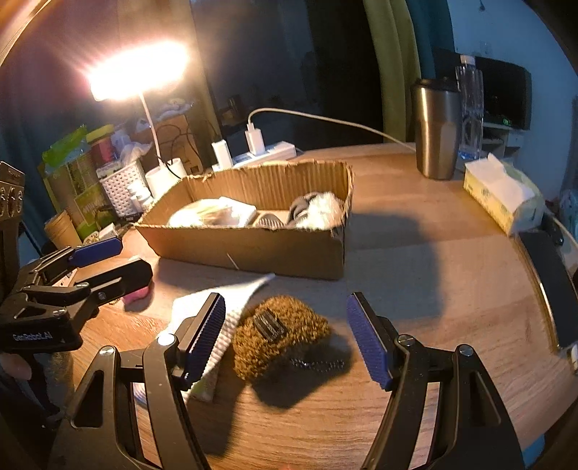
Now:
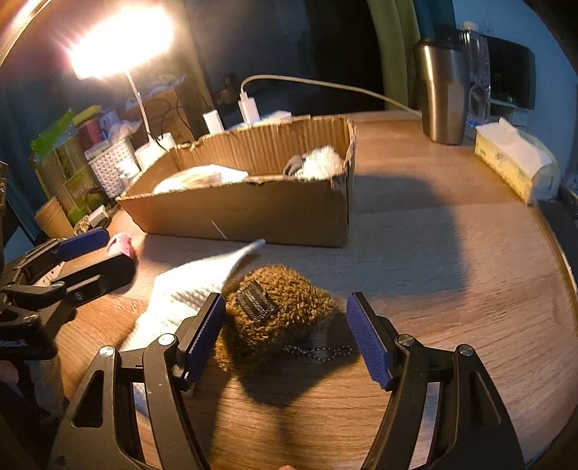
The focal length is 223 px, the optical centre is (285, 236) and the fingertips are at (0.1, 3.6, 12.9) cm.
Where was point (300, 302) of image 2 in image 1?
[304, 325]
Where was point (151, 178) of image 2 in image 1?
[165, 205]
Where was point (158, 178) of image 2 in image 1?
[171, 205]
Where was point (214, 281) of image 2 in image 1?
[233, 308]
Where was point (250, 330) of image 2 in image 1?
[264, 347]
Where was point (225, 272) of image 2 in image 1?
[242, 302]
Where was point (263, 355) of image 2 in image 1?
[274, 367]
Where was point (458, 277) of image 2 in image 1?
[435, 305]
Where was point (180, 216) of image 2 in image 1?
[197, 247]
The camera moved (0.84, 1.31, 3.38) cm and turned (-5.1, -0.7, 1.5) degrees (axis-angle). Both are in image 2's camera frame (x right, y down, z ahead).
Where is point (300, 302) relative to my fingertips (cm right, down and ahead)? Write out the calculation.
In image 1: (304, 325)
Lens distortion: small
With the camera's turn undone = (304, 325) rotated by (5.1, 0.7, -1.5) degrees = (308, 302)
Disparity in x = 308 − 300 = 8 px, too small to triangulate
Estimated depth ≈ 11.8 cm
Right of the camera = (x − centre x) × depth ÷ focal length = (300 − 285) × 11.8 ÷ 223 = 0.8 cm
Down from the camera = (y − centre y) × depth ÷ focal length = (302 − 236) × 11.8 ÷ 223 = 3.5 cm
From the fingertips = (right, down, depth) − fingertips = (0.8, 3.5, 11.8) − (0.1, 3.6, 12.9) = (0.7, -0.1, -1.1) cm
If I closed now, would that point be between the fingertips? yes
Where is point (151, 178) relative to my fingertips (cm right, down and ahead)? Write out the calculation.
In image 1: (165, 205)
Lens distortion: too large to triangulate
Estimated depth ≈ 26.4 cm
Right of the camera ≈ -18.7 cm
Down from the camera ≈ -8.2 cm
From the fingertips = (right, down, depth) − fingertips = (-18.7, -8.2, 26.4) − (0.1, 3.6, 12.9) = (-18.8, -11.8, 13.5) cm
If I closed now, would that point be between the fingertips? no
